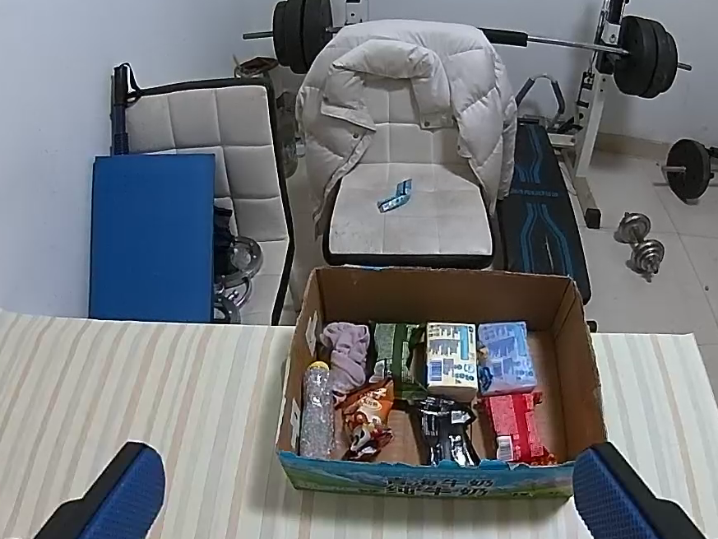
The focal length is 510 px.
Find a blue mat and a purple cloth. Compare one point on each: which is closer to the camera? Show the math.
Blue mat: at (154, 234), depth ≈ 105.1 cm
Purple cloth: at (349, 350), depth ≈ 61.6 cm
Comparison: 61.6 < 105.1
Closer: purple cloth
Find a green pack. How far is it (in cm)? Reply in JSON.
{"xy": [394, 354], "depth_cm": 60.2}
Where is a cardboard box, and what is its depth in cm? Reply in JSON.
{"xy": [577, 350], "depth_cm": 56.7}
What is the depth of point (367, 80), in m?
1.290
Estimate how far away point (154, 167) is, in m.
1.052
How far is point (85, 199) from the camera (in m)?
0.995
